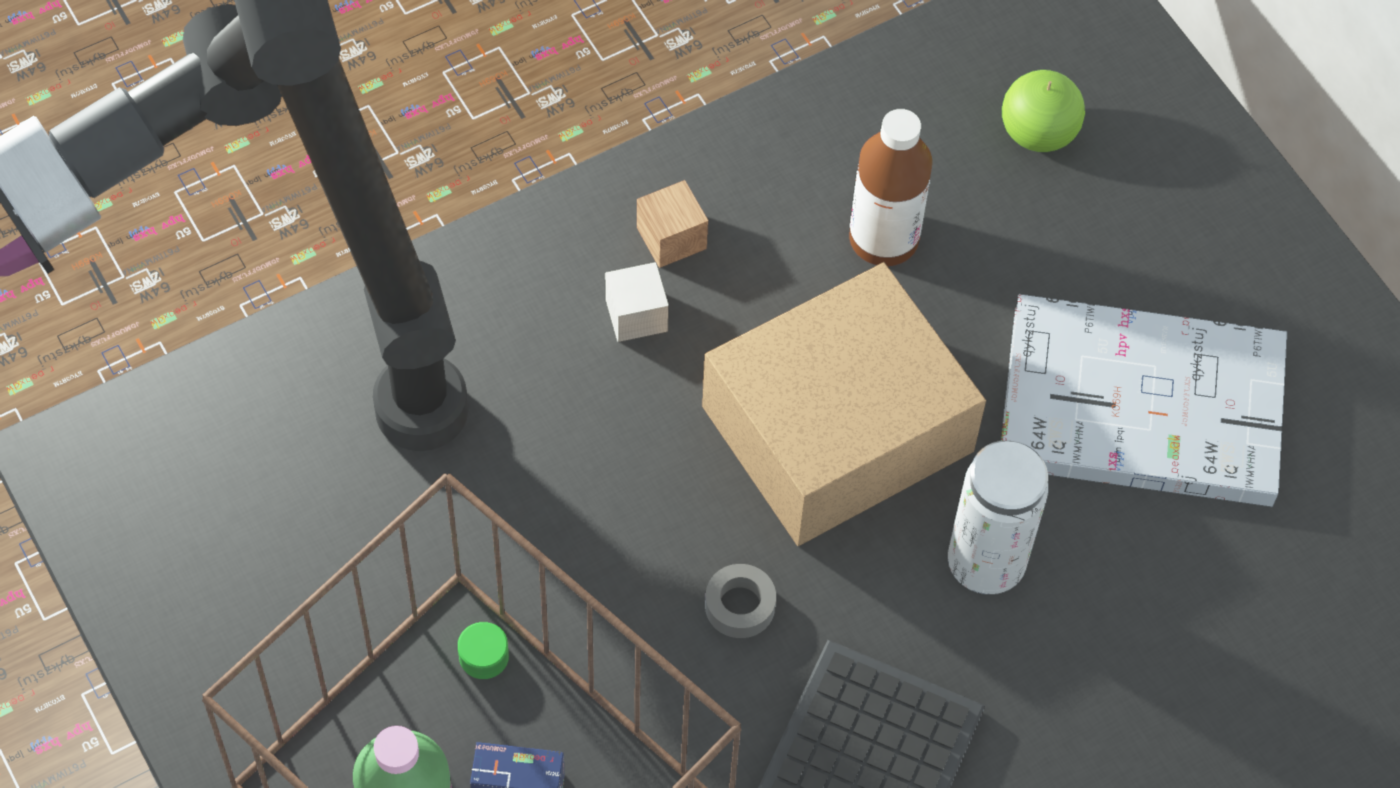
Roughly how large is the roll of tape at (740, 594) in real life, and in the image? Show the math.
Real span: about 5.9 cm
Edges: (740, 564), (740, 637)
Span in pixels = 637 - 564 = 73 px
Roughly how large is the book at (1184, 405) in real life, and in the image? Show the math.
Real span: about 21.9 cm
Edges: (1008, 381), (1281, 419)
Span in pixels = sqrt((1281 - 1008)^2 + (419 - 381)^2) = 276 px
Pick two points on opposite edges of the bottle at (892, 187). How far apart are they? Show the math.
Real span: about 5.7 cm
Edges: (856, 182), (927, 193)
Span in pixels = sqrt((927 - 856)^2 + (193 - 182)^2) = 72 px
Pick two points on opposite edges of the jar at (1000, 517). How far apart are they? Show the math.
Real span: about 6.0 cm
Edges: (959, 507), (1037, 527)
Span in pixels = sqrt((1037 - 959)^2 + (527 - 507)^2) = 81 px
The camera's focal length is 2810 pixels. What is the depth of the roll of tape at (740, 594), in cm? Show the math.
Depth = focal length * real span / span in pixels = 2810 * 5.9 / 73 = 227.1 cm
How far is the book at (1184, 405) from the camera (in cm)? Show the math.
Depth = focal length * real span / span in pixels = 2810 * 21.9 / 276 = 223.0 cm
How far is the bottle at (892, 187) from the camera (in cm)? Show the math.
Depth = focal length * real span / span in pixels = 2810 * 5.7 / 72 = 222.5 cm
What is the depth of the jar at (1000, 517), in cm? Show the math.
Depth = focal length * real span / span in pixels = 2810 * 6.0 / 81 = 208.1 cm
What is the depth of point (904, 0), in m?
3.64
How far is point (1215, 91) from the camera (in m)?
2.43
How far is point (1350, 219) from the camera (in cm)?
255.6
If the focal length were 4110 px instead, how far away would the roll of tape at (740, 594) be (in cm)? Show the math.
Depth = focal length * real span / span in pixels = 4110 * 5.9 / 73 = 332.2 cm
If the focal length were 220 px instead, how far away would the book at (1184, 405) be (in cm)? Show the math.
Depth = focal length * real span / span in pixels = 220 * 21.9 / 276 = 17.5 cm
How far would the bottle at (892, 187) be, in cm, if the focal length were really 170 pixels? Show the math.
Depth = focal length * real span / span in pixels = 170 * 5.7 / 72 = 13.5 cm
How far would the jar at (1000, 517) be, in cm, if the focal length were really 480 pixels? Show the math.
Depth = focal length * real span / span in pixels = 480 * 6.0 / 81 = 35.6 cm
